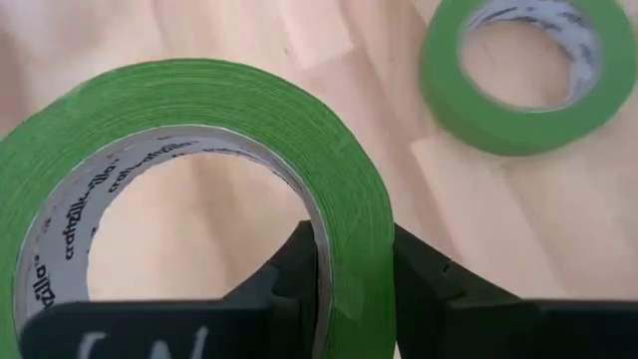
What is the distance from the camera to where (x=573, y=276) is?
187 millimetres

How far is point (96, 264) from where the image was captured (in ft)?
0.709

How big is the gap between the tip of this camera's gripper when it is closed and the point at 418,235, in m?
0.105

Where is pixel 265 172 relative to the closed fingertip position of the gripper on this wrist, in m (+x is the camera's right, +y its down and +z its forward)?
(-0.048, -0.026, 0.110)

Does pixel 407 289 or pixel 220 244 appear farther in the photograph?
pixel 220 244

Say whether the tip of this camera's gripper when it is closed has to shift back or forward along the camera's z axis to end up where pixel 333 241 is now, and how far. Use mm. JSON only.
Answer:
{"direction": "back", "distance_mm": 24}

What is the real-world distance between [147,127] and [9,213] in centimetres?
4.1

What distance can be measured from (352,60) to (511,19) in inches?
4.56

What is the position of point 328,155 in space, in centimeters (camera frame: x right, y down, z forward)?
(0.2, -0.7, 8.7)

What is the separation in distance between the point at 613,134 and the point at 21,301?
296 millimetres

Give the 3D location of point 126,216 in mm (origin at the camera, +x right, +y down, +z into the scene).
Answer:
(-135, 24, 222)

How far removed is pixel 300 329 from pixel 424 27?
0.776 ft

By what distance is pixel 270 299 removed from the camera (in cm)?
5.6

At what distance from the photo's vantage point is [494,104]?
0.187 meters

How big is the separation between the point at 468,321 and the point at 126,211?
0.234m

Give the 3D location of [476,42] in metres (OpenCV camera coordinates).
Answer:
(0.109, -0.099, 0.226)

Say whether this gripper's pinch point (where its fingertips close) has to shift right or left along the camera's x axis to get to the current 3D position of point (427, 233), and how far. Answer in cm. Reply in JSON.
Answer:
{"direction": "right", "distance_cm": 5.5}

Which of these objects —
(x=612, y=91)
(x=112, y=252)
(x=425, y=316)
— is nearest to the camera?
(x=425, y=316)

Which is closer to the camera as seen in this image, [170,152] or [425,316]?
[425,316]

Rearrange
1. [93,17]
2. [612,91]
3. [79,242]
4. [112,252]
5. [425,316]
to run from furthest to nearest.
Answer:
[93,17], [112,252], [612,91], [79,242], [425,316]

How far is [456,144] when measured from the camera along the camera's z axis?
0.694 ft

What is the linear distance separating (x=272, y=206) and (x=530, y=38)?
213 mm

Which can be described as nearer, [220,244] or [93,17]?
[220,244]

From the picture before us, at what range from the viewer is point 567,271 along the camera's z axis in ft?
0.616

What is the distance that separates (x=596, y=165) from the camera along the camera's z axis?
19.9cm

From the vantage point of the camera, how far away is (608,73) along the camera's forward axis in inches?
7.37

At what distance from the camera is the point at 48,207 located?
8.5cm
